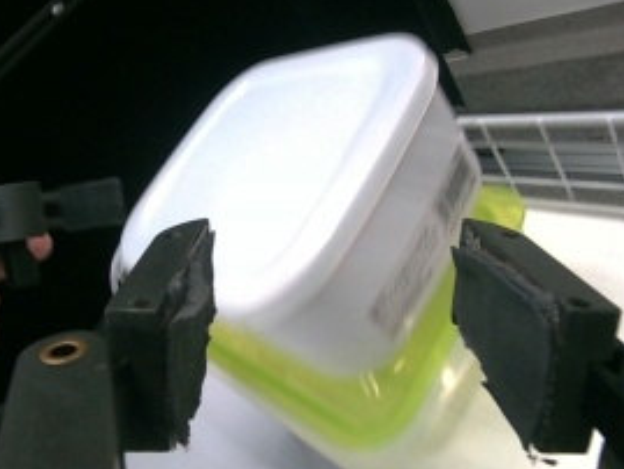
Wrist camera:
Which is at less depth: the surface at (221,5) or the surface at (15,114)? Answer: surface at (15,114)
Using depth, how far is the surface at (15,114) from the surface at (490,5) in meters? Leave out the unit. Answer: 1.430
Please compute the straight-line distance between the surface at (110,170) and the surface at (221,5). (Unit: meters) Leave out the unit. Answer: 0.485
